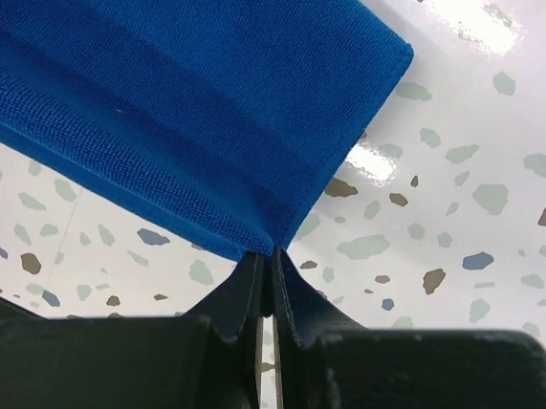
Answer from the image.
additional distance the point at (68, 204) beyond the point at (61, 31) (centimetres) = 6.5
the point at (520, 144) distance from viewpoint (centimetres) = 17.2
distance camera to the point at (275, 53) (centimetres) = 15.8
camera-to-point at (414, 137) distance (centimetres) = 17.7
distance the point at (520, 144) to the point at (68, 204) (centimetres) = 24.3
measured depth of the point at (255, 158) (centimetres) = 17.0
